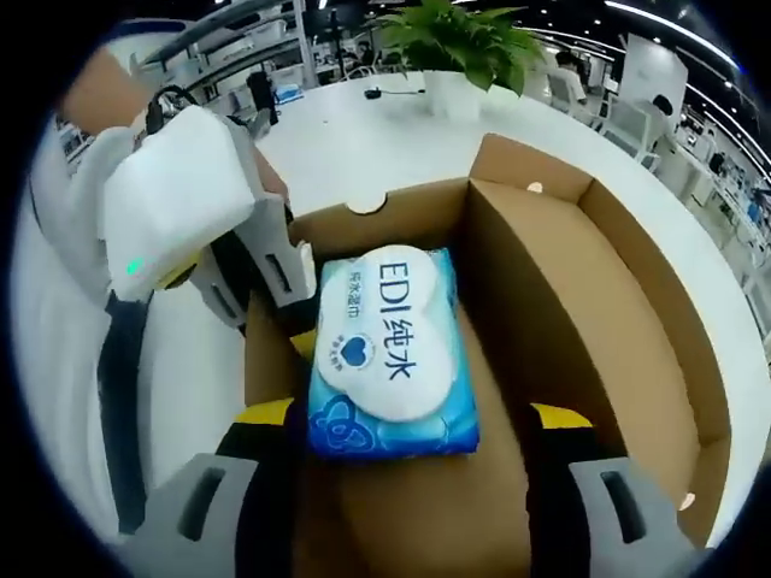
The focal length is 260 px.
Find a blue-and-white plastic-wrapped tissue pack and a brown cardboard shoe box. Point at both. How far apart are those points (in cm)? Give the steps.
Blue-and-white plastic-wrapped tissue pack: pixel (392, 396), depth ≈ 11.8 cm
Brown cardboard shoe box: pixel (580, 318), depth ≈ 10.2 cm
Offset across the image ≈ 9.9 cm
Depth offset = 11.8 - 10.2 = 1.6 cm
Total distance = sqrt(offset across the image^2 + depth offset^2) = sqrt(9.9^2 + 1.6^2) = 10.0 cm
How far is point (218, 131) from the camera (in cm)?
6.2
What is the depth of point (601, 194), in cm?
18.6
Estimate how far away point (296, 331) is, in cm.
15.7
